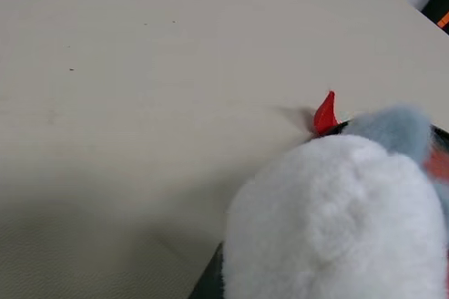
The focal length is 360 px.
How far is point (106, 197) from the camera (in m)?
0.116
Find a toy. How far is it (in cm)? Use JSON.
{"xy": [343, 272], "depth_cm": 5.6}
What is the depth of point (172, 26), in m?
0.194
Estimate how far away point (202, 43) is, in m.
0.198
